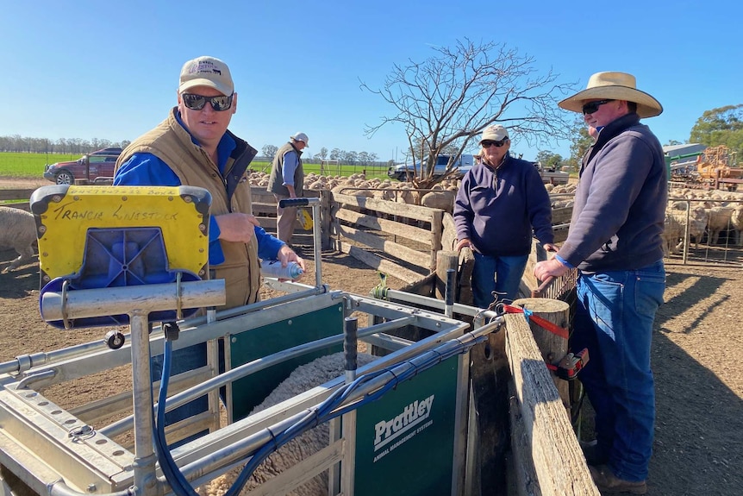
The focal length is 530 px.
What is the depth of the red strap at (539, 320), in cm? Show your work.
Opposite edges: (503, 305), (568, 333)
Real span ≈ 36.1 cm
Span in pixels = sqrt((568 - 503)^2 + (333 - 305)^2) = 71 px
Depth = focal length * real span / span in pixels = 530 * 36.1 / 71 = 269.5 cm
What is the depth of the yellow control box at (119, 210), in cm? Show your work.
Opposite edges: (37, 233), (208, 224)
Real span ≈ 36.8 cm
Span in pixels = sqrt((208 - 37)^2 + (233 - 224)^2) = 171 px
Depth = focal length * real span / span in pixels = 530 * 36.8 / 171 = 114.1 cm
